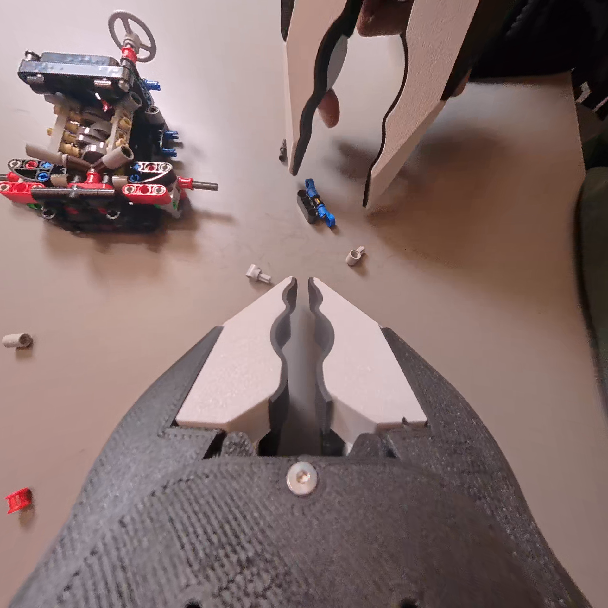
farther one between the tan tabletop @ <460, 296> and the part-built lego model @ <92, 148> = The tan tabletop.
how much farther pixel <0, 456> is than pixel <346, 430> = 2.3 inches.
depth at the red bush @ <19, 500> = 4.8 inches.
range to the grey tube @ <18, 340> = 5.4 inches.
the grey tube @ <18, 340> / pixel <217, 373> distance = 5.6 inches.
